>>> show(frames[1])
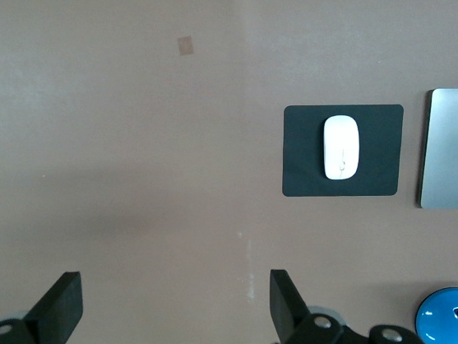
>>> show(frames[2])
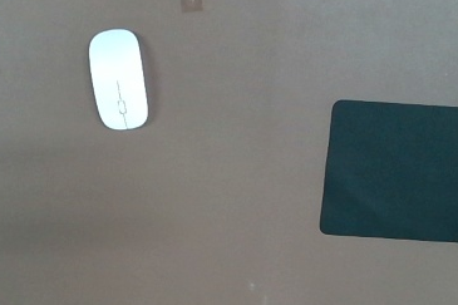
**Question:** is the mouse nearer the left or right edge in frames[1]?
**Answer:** right

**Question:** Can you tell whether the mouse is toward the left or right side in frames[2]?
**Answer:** left

